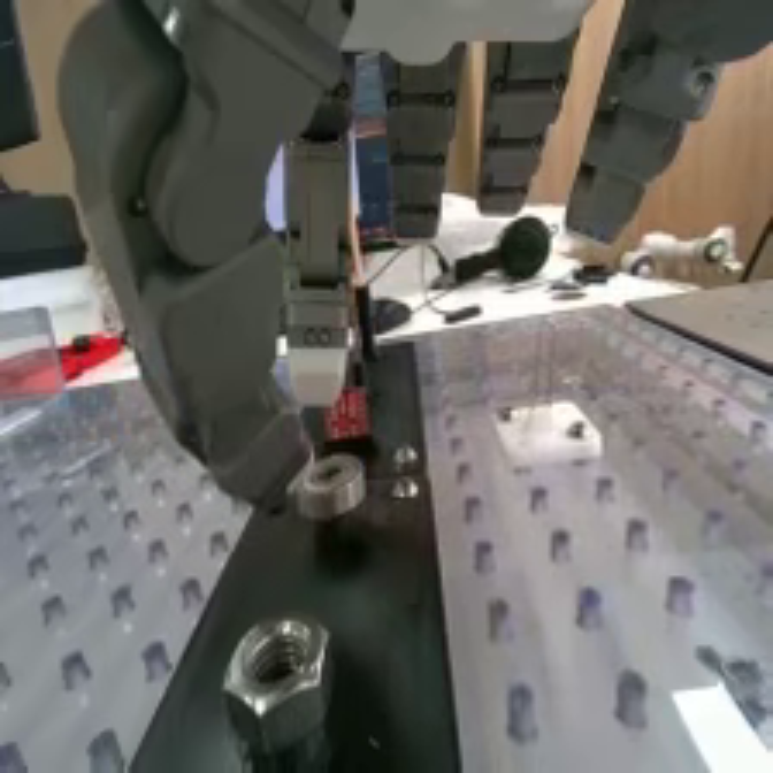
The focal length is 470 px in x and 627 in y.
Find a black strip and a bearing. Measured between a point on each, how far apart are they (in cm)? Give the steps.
Black strip: pixel (388, 595), depth: about 13.0 cm
Bearing: pixel (333, 488), depth: about 14.8 cm
Difference across the image: about 2.6 cm
Depth difference = 14.8 - 13.0 = 1.8 cm
Total distance = sqrt(difference across the image^2 + depth difference^2) = sqrt(2.6^2 + 1.8^2) = 3.2 cm
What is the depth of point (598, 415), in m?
0.226
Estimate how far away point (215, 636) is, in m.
0.124
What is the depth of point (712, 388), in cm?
23.4
